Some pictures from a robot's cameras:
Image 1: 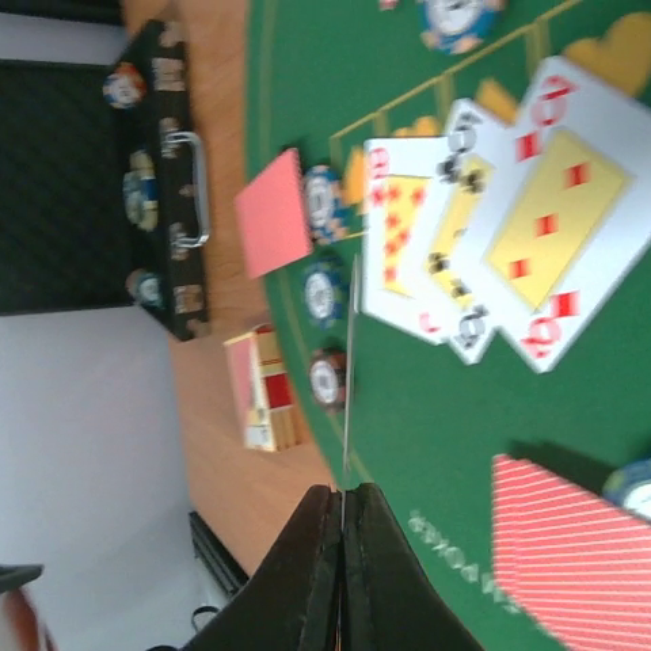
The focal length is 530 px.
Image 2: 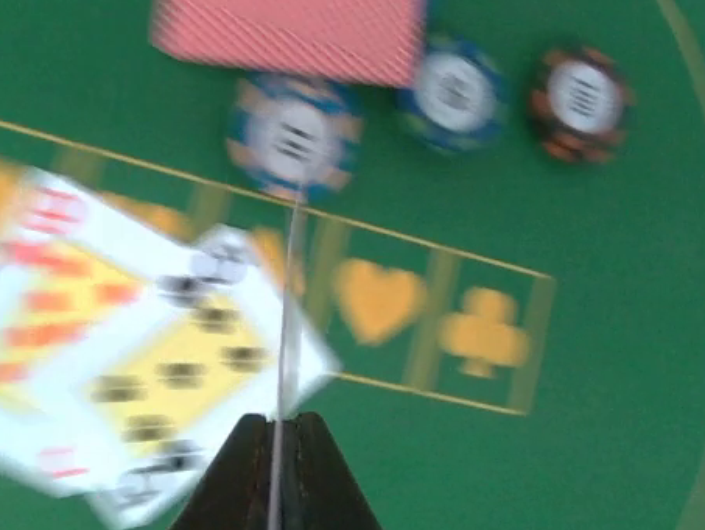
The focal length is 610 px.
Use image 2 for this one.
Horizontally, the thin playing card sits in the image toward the left.
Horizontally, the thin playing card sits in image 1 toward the right.
